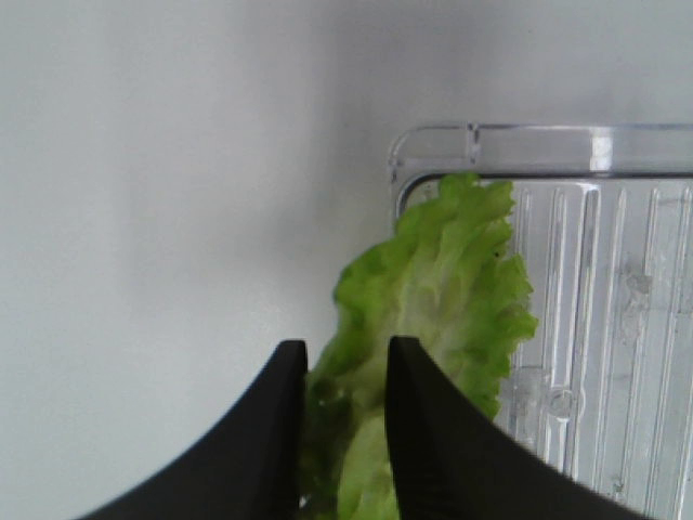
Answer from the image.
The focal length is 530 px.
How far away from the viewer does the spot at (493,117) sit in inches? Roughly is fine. ~7 in
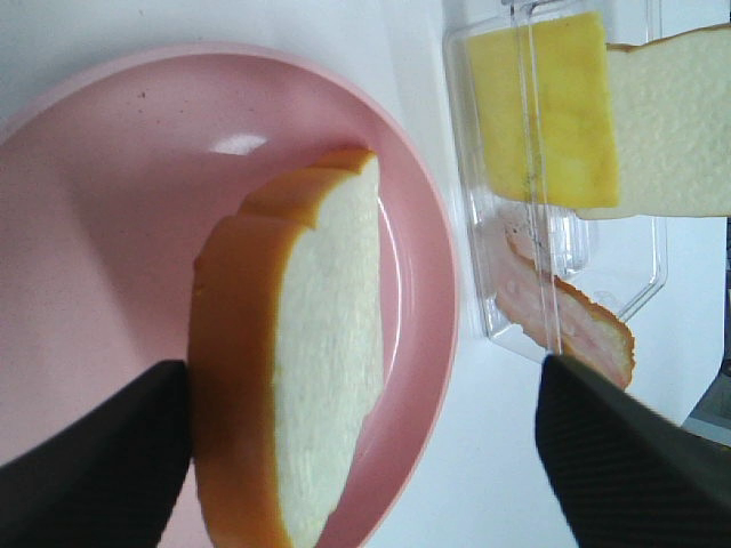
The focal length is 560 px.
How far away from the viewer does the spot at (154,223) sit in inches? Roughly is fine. ~8 in
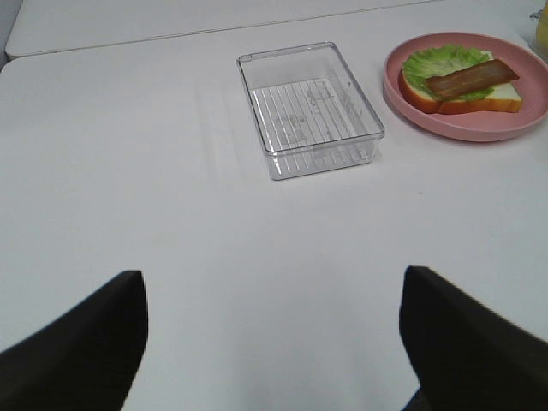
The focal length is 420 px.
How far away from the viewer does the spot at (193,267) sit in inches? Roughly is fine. ~16 in
